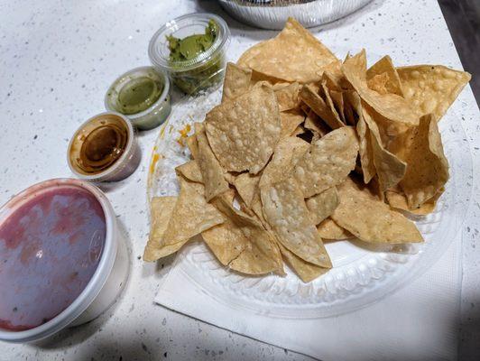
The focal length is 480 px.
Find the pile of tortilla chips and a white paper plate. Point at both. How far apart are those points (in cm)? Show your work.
Pile of tortilla chips: at (309, 157), depth ≈ 32.4 cm
White paper plate: at (347, 258), depth ≈ 32.3 cm
Offset in the image plane ≈ 7.3 cm
Depth offset = 32.4 − 32.3 = 0.1 cm
Distance = √(offset in the image plane² + depth offset²) = √(7.3² + 0.1²) = 7.3 cm
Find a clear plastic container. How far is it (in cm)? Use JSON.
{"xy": [197, 65], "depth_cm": 40.6}
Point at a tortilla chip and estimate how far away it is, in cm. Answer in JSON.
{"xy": [290, 55], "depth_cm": 37.8}
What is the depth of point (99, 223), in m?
0.330
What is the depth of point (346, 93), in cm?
32.9
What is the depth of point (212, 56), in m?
0.409
